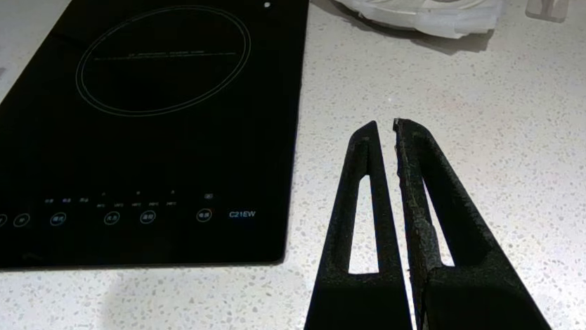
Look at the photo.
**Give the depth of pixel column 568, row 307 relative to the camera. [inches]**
The camera is separated from pixel column 568, row 307 by 11.6 in.

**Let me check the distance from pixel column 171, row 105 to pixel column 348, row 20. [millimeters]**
The 3D distance between pixel column 171, row 105 and pixel column 348, row 20 comes to 224 mm.

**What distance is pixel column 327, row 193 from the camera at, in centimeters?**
Pixel column 327, row 193 appears at a camera distance of 38.1 cm.

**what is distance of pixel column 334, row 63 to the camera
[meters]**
Along the camera's viewing axis, pixel column 334, row 63 is 0.483 m out.

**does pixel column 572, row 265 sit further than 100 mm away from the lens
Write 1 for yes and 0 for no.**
1

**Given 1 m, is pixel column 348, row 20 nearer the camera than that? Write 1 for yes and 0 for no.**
1

